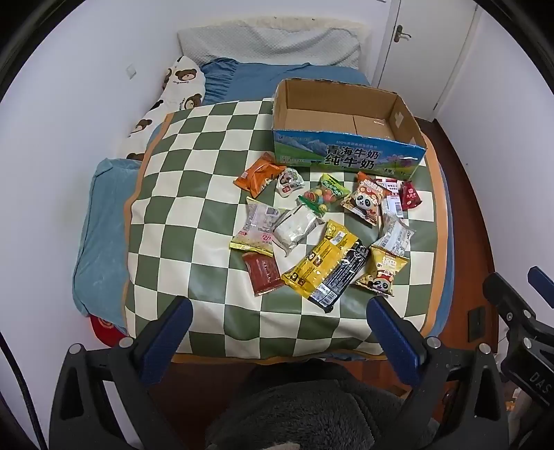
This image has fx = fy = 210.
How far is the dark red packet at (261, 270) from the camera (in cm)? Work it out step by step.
Actual size ≈ 5.5 cm
Opposite edges: (249, 275), (277, 266)
Size in pixels = √((277 − 249)² + (275 − 266)²) = 29 px
Distance from the camera = focal length × actual size / size in pixels = 210 × 5.5 / 29 = 39.8 cm
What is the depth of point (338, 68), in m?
1.304
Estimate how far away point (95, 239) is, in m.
0.679
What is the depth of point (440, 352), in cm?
7.8
